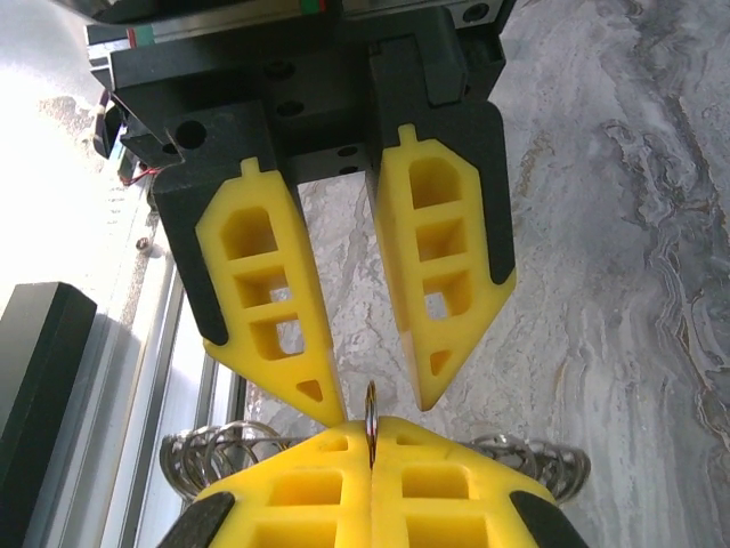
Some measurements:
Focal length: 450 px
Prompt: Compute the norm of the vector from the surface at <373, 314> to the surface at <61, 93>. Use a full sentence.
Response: The distance separating the surface at <373, 314> and the surface at <61, 93> is roughly 36.8 cm.

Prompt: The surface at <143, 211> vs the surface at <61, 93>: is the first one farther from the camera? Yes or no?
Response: no

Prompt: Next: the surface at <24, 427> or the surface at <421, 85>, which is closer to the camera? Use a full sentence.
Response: Between the surface at <24, 427> and the surface at <421, 85>, the lens is nearest to the surface at <421, 85>.

